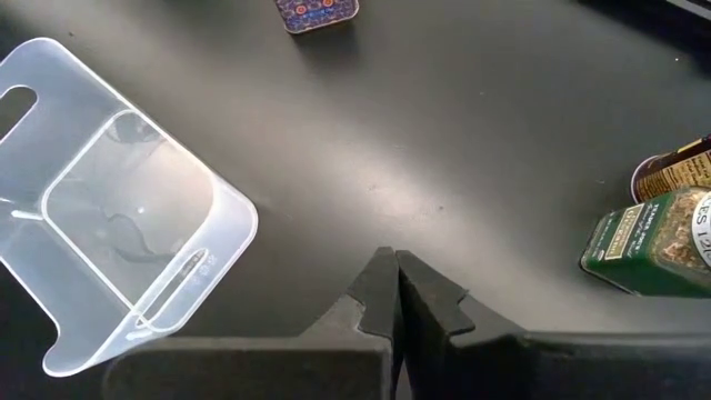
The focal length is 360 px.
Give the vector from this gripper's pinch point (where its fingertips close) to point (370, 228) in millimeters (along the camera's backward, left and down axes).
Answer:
(-164, 2, 1)

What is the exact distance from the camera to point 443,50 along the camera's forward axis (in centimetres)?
29.9

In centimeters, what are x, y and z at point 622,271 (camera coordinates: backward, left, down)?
(-20.7, -15.2, 4.0)

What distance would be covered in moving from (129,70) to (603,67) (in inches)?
16.11

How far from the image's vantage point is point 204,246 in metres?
0.217

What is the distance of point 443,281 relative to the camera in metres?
0.083

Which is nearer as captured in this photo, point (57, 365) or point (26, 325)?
point (57, 365)

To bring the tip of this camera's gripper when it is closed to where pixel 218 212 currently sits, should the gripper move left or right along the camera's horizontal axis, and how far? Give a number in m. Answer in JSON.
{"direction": "left", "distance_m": 0.092}

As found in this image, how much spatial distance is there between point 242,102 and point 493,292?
0.827 ft

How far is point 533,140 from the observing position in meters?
0.272

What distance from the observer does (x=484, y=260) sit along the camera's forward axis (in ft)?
0.844

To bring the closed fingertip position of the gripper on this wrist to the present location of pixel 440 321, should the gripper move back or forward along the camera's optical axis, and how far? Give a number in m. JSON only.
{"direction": "back", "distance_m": 0.045}

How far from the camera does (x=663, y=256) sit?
0.169 m

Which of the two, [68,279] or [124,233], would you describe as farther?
[124,233]

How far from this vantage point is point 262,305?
0.271 m

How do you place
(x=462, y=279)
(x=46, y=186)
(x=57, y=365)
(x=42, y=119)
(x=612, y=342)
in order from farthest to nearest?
(x=46, y=186) → (x=42, y=119) → (x=462, y=279) → (x=57, y=365) → (x=612, y=342)

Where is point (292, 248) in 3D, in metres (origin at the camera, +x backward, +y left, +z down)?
(-0.278, 0.051, 0.035)

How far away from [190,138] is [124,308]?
146 mm

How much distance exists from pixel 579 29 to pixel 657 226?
0.612ft

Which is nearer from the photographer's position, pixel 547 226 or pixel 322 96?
pixel 547 226

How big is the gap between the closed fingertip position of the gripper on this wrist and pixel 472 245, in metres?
0.168

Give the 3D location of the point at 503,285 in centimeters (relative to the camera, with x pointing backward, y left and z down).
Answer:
(-25.2, -10.0, 5.8)

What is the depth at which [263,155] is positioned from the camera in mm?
298

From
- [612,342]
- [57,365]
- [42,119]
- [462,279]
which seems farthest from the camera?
[42,119]

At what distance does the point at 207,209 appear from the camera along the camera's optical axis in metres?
0.291

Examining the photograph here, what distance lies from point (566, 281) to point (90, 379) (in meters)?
0.359

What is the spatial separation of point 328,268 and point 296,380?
237 mm
